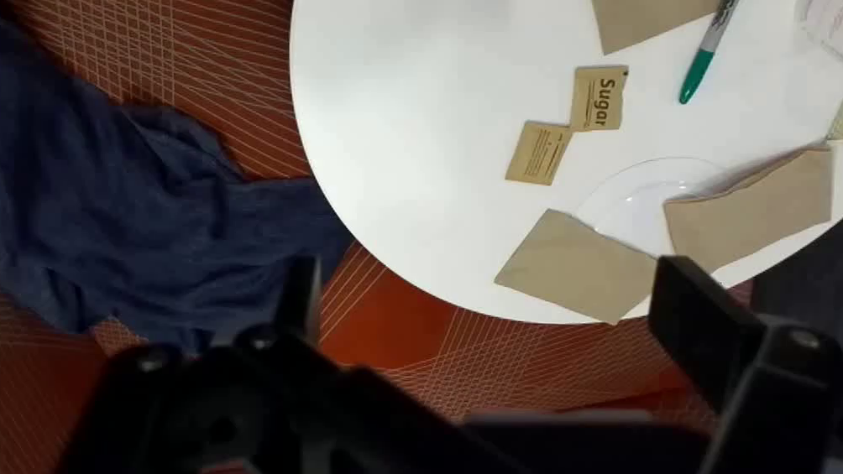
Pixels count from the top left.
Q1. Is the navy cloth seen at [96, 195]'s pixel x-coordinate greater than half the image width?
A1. no

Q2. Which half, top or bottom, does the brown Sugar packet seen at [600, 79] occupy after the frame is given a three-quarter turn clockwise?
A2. top

